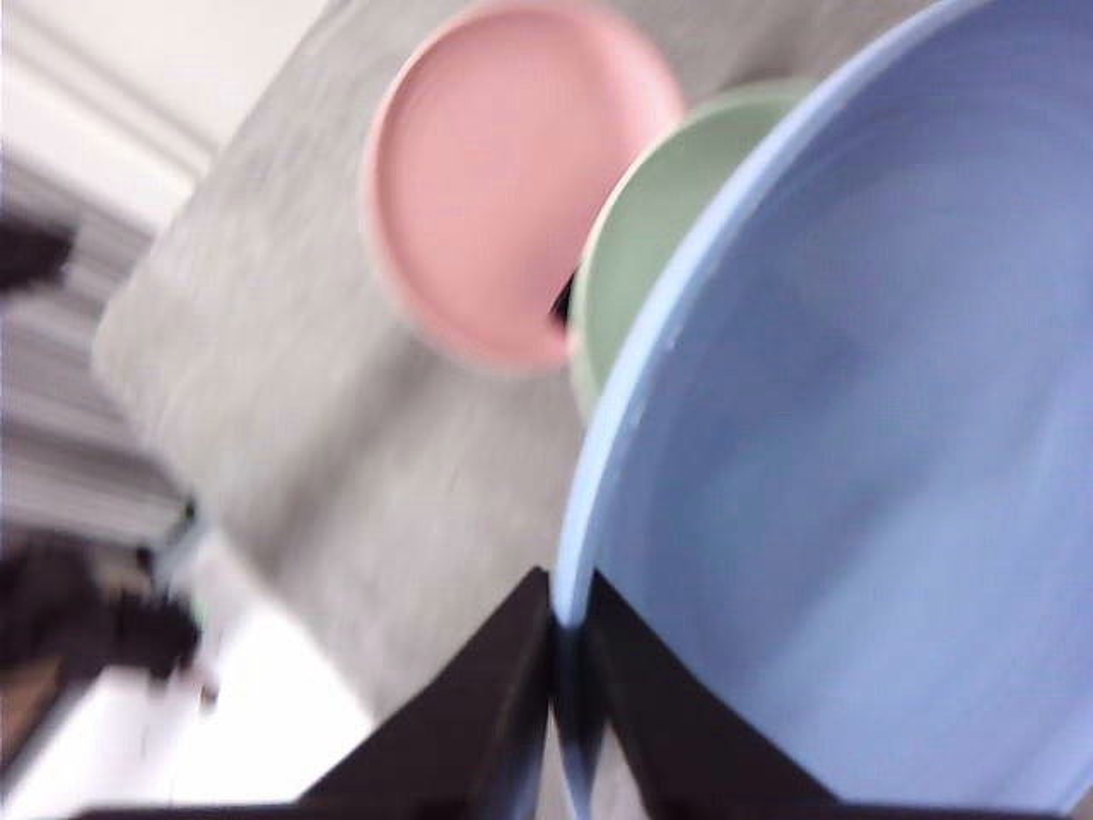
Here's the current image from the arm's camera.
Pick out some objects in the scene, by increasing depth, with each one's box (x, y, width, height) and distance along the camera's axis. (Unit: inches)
1. green bowl: [570, 79, 240, 340], 13.0 in
2. pink bowl: [364, 0, 321, 369], 17.9 in

